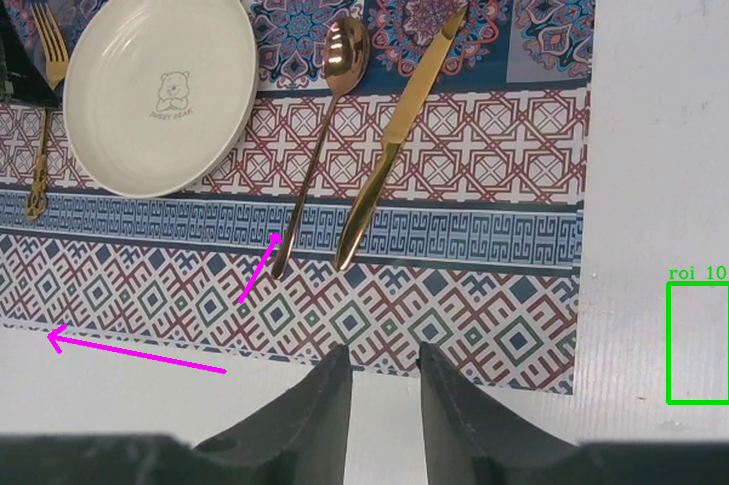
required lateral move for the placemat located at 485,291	right
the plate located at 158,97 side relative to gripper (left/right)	left
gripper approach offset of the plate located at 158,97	327 mm
